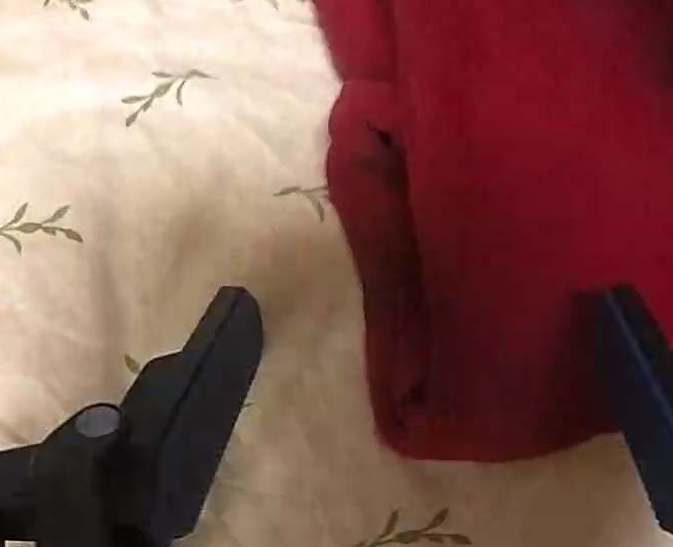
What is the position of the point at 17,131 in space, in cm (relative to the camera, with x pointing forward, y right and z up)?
(13.8, -8.1, 3.1)

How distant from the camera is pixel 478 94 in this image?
0.144 m

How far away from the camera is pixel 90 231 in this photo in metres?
0.131

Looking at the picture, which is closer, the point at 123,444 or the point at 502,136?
the point at 123,444

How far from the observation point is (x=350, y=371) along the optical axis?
0.422ft

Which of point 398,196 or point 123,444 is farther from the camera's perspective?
point 398,196

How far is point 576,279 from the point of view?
134 millimetres

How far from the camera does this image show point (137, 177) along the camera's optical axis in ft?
0.453

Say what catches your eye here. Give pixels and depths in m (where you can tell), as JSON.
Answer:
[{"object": "red garment", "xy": [589, 122]}, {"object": "cream leaf-print pillow", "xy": [85, 102], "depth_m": 0.144}]

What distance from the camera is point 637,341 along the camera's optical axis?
9.6 centimetres

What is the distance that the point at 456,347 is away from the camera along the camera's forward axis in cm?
12.4

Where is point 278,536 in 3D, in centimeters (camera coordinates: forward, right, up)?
(11.2, -1.2, -5.1)

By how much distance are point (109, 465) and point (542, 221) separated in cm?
10.5

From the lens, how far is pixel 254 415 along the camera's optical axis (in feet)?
0.400

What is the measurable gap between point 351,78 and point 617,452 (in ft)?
0.376

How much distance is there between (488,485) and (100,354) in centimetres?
8.3

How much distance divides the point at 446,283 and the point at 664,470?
0.061m

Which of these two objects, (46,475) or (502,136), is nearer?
(46,475)
